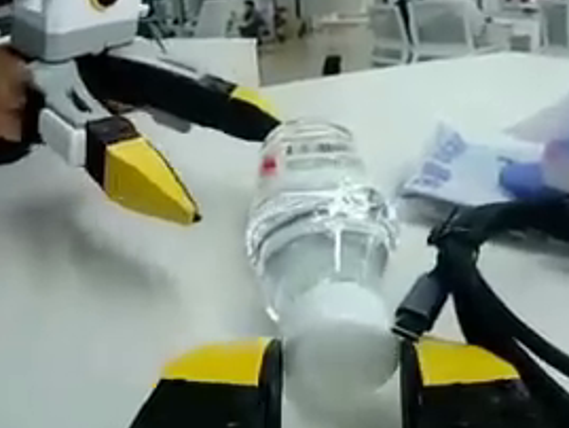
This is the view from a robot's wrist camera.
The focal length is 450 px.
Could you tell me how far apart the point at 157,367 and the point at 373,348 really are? 8.6 centimeters
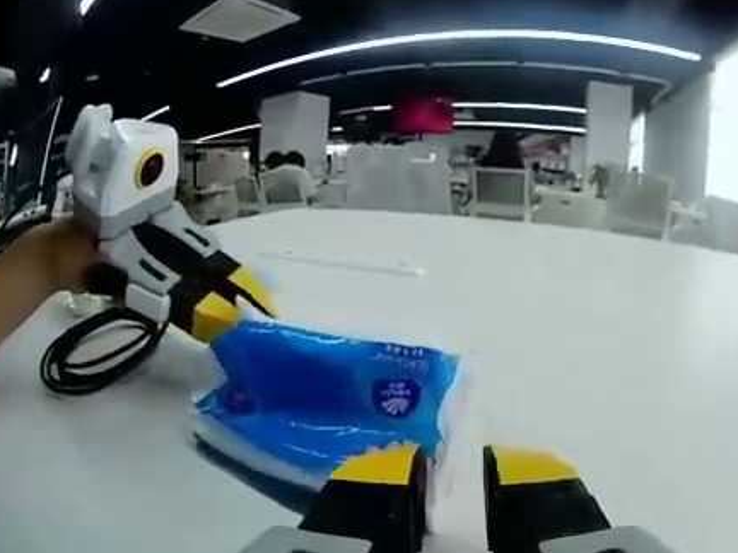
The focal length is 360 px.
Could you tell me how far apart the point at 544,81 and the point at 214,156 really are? 501.7 centimeters
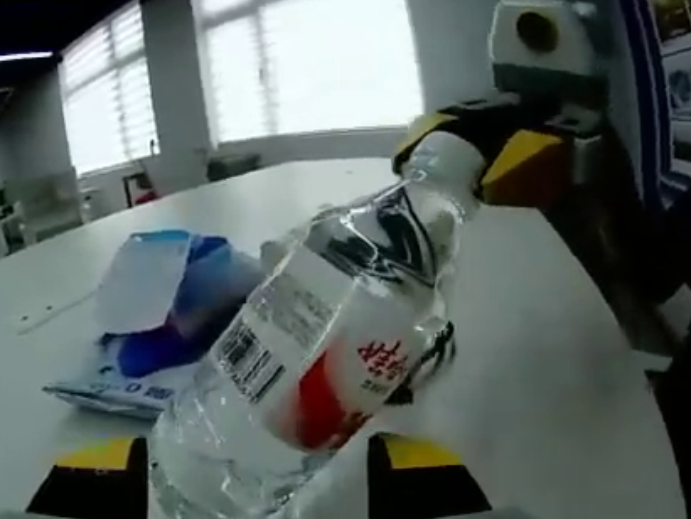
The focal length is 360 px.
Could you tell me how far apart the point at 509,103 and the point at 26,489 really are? 35.2 centimeters
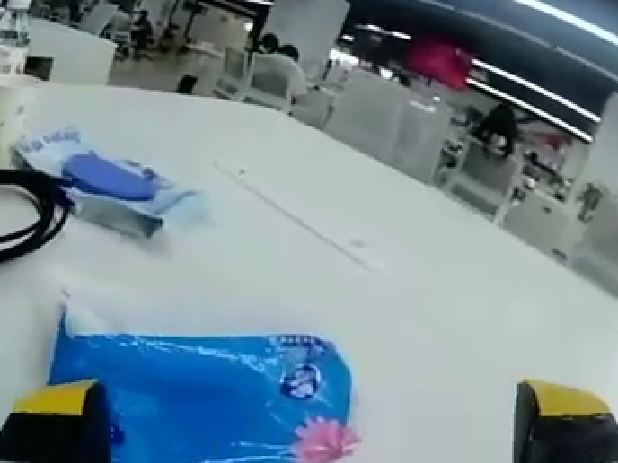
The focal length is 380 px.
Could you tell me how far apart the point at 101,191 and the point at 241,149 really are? 35.4 centimeters
